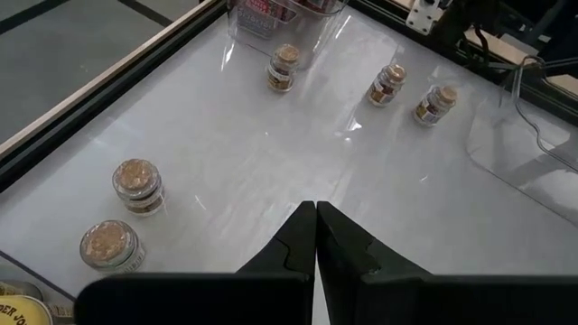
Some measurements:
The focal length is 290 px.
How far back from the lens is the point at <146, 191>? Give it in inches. 10.4in
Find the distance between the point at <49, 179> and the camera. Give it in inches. 11.8in
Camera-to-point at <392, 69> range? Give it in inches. 16.9in
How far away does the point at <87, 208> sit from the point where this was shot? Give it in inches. 11.6in
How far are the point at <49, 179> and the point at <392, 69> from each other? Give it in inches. 17.6in
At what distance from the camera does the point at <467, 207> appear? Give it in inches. 16.0in
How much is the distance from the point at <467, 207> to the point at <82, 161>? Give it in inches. 19.2in
